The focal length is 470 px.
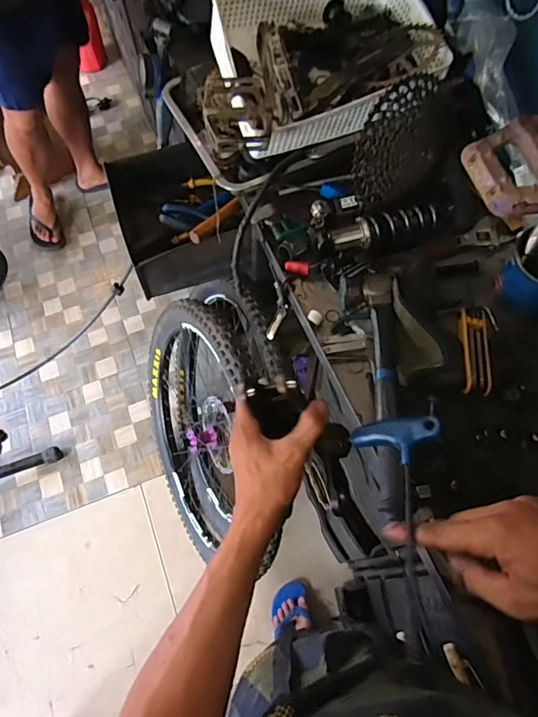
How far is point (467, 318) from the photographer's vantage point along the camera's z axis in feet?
2.290

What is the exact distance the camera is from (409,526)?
1.301 feet

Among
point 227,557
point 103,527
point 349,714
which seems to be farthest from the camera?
point 103,527

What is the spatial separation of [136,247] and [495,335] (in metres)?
0.685

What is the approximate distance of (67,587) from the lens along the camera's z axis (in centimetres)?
131.6

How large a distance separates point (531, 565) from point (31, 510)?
1.466 meters

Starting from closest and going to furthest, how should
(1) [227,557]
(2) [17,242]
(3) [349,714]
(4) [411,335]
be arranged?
(3) [349,714] < (1) [227,557] < (4) [411,335] < (2) [17,242]

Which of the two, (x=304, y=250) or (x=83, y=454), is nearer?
(x=304, y=250)

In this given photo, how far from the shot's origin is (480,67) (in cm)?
68.4

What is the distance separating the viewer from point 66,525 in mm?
1395

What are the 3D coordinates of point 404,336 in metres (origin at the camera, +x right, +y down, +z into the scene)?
(0.191, -0.031, 0.673)

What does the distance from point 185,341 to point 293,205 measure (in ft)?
2.522

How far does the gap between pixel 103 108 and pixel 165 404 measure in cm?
161.0

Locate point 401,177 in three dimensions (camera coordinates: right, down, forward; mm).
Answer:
(199, -272, 719)

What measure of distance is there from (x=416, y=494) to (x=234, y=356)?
1.501 ft

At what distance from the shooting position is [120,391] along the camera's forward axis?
159.0cm

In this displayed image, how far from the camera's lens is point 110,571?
1.337 metres

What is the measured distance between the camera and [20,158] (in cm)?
161.7

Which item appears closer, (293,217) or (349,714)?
(349,714)

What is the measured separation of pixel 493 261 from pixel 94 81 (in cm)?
229.6

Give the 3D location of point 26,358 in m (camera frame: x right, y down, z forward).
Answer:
(-0.870, 0.001, 1.643)

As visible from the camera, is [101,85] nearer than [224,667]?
No

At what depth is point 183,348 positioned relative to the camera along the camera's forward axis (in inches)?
58.44
